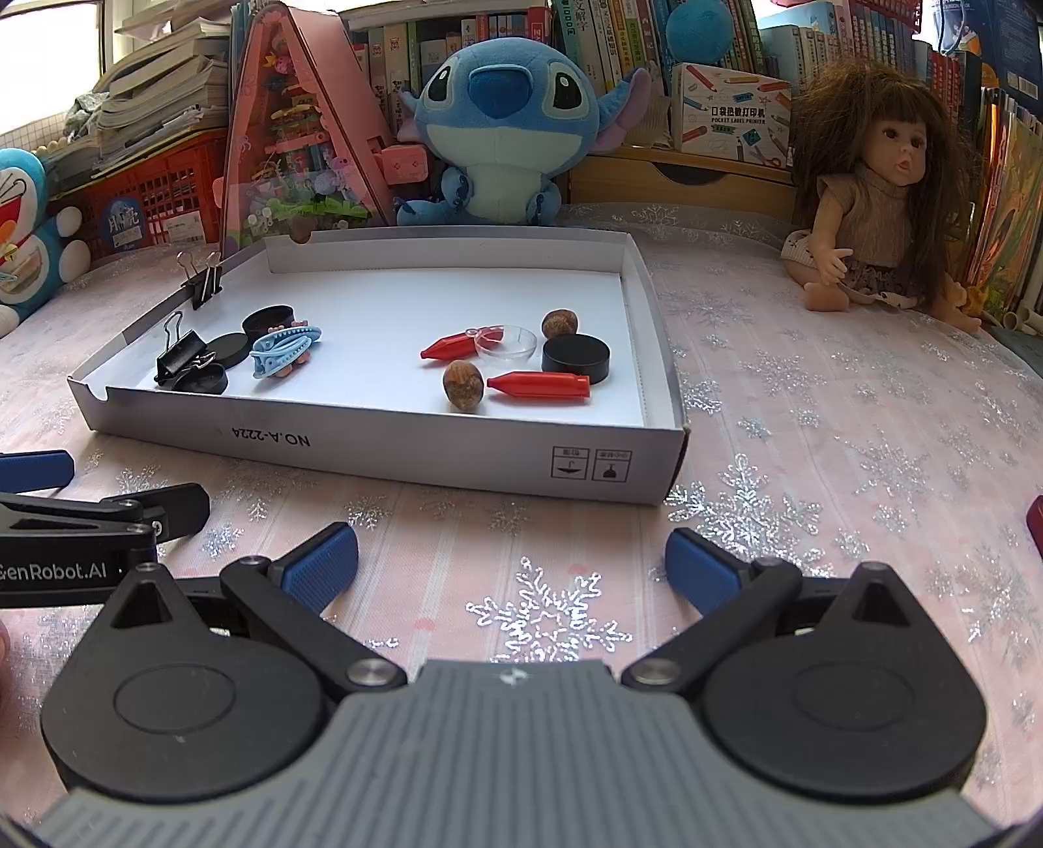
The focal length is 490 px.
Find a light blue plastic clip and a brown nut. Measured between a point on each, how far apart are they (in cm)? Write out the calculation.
Light blue plastic clip: pixel (273, 351), depth ≈ 22.9 cm
Brown nut: pixel (461, 381), depth ≈ 20.4 cm
Offset in the image plane ≈ 10.5 cm
Depth offset = 22.9 - 20.4 = 2.5 cm
Total distance = √(offset in the image plane² + depth offset²) = √(10.5² + 2.5²) = 10.8 cm
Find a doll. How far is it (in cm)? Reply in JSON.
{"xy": [878, 151], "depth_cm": 27.2}
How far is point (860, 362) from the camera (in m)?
0.25
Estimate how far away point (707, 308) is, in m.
0.30
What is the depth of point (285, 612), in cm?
6.7
